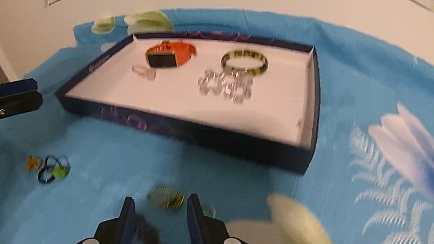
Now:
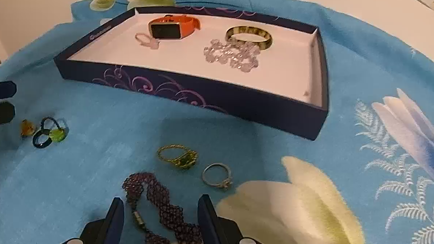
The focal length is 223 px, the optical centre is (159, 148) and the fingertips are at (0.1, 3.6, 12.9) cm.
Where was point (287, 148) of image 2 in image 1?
[274, 185]
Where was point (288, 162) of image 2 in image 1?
[273, 201]
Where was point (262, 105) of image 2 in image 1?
[250, 143]
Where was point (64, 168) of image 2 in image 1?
[66, 205]
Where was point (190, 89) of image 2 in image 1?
[181, 128]
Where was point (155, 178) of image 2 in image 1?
[146, 220]
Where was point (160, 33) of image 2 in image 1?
[157, 61]
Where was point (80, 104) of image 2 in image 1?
[80, 140]
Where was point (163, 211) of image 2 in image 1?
out of view
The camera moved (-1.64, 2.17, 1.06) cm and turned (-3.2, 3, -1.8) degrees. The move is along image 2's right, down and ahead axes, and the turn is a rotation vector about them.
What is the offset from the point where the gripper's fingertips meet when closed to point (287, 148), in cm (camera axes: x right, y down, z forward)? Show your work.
In image 1: (274, 185)
Lens distortion: too large to triangulate
Depth by eye ≈ 14.1 cm
Right of the camera ≈ 9.1 cm
Down from the camera ≈ 0.0 cm
Offset = (right, down, depth) - fingertips = (9.1, 0.0, 14.1) - (0.1, 3.6, 12.9) = (9.0, -3.6, 1.2) cm
Between the fingers? no
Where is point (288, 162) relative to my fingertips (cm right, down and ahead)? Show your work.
In image 1: (273, 201)
Lens distortion: too large to triangulate
Depth by eye ≈ 13.4 cm
Right of the camera ≈ 8.8 cm
Down from the camera ≈ 1.0 cm
Offset = (right, down, depth) - fingertips = (8.8, 1.0, 13.4) - (0.1, 3.6, 12.9) = (8.7, -2.6, 0.5) cm
Between the fingers? no
